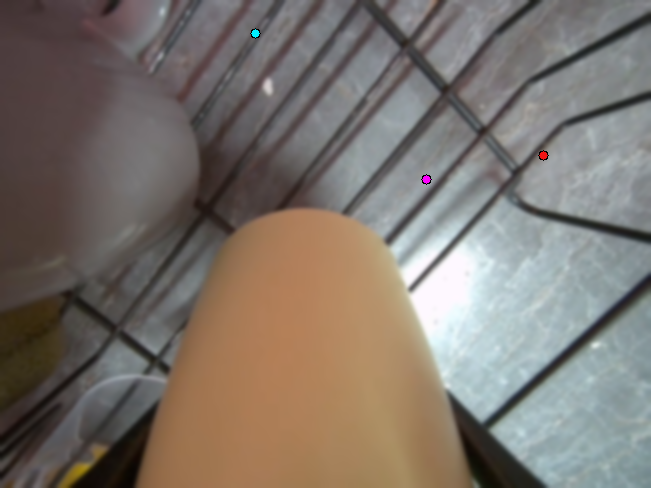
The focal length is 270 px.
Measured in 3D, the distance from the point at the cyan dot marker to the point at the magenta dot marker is 4 in.
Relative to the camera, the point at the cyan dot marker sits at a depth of 5 in.
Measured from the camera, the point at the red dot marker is 6 in away.
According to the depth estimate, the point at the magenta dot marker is 6 in from the camera.
